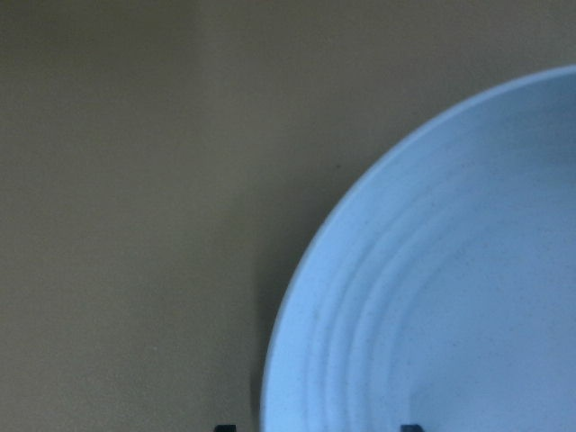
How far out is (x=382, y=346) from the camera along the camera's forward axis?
0.508 ft

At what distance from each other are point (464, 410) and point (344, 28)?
149 millimetres

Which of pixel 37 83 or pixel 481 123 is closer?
pixel 481 123

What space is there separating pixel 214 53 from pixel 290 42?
2.9 centimetres

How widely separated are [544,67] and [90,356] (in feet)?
0.671

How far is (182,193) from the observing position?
6.31 inches

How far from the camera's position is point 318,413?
150 mm

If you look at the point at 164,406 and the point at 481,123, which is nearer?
the point at 481,123

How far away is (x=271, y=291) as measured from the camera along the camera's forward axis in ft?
0.525

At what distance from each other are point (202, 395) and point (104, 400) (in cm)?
3.8

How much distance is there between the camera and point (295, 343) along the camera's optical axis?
139mm

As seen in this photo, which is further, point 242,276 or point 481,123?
point 242,276

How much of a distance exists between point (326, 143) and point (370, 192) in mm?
34

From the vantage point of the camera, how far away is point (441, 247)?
0.153 m

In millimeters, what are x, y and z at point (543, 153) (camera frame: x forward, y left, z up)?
(148, -90, 23)

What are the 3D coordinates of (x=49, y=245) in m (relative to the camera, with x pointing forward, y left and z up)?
(0.163, 0.093, -0.010)

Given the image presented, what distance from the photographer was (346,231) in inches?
5.39

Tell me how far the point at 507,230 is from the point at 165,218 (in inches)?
5.03

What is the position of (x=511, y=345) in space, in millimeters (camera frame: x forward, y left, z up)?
(154, -82, -47)

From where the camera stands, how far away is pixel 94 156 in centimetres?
16.1

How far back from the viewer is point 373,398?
0.155m
